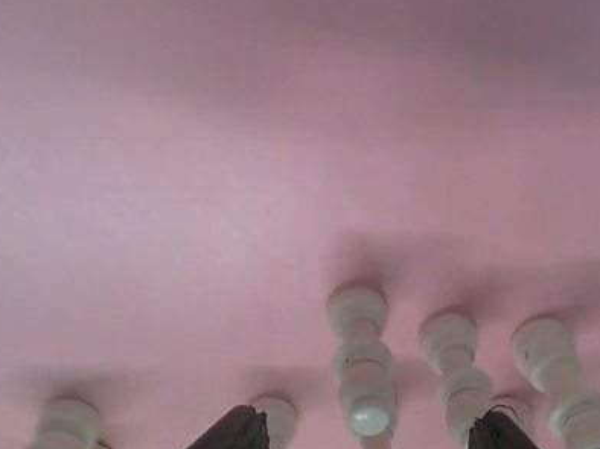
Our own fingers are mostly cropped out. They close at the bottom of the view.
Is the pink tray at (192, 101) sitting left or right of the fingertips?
Left
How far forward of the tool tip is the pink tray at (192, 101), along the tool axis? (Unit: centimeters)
Around 6.1 cm
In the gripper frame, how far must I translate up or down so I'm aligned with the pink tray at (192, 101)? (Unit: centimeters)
Up: 4.1 cm
